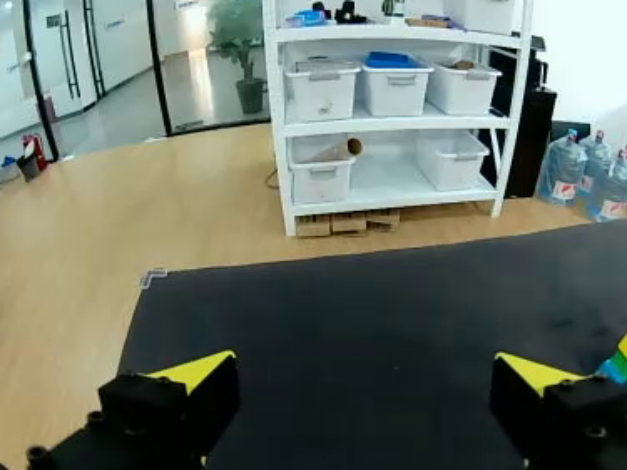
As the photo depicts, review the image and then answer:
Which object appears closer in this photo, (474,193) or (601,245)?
(601,245)

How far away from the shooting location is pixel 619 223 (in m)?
0.493

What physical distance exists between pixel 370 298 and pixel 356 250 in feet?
3.918

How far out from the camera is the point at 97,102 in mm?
2999

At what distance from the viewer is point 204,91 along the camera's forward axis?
2.875m

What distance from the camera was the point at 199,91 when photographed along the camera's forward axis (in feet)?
9.438

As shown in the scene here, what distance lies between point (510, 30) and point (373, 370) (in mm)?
1540

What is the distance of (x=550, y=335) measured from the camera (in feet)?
1.107

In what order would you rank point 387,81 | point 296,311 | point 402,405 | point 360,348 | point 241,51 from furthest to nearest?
1. point 241,51
2. point 387,81
3. point 296,311
4. point 360,348
5. point 402,405

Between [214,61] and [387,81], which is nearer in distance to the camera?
[387,81]

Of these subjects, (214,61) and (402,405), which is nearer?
(402,405)

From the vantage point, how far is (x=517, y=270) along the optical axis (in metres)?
0.432

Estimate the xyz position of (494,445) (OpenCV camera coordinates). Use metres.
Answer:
(0.159, 0.198, 0.252)

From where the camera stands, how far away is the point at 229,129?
9.833 feet

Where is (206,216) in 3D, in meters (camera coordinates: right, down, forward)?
(-0.603, -0.101, 1.913)

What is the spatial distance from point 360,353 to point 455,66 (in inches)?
61.82

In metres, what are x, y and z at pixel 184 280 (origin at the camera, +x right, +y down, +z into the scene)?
(-0.181, 0.062, 0.466)

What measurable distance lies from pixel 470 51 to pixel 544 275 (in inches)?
67.94

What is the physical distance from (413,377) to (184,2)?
124.42 inches

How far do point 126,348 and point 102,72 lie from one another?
3.514 metres

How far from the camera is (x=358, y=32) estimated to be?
1232 millimetres

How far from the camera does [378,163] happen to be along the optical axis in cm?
185.9

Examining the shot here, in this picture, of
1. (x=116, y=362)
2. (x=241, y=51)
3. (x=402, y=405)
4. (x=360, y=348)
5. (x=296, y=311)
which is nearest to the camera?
(x=402, y=405)
